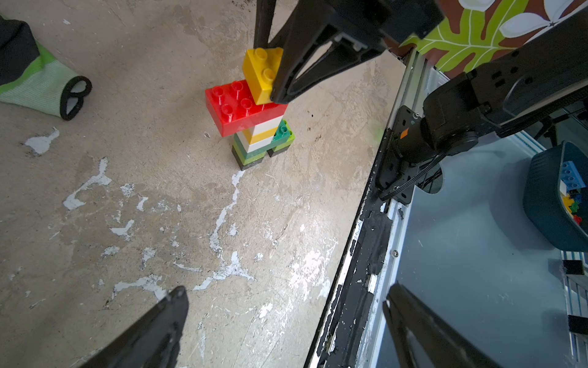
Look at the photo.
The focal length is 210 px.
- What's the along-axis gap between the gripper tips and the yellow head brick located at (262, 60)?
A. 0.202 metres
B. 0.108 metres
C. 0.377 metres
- B. 0.108 metres
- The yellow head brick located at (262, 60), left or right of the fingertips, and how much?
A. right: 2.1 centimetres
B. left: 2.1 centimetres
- B. left: 2.1 centimetres
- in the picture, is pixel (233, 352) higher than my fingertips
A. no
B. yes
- A. no
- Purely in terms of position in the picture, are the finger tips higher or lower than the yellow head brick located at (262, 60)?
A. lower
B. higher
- A. lower
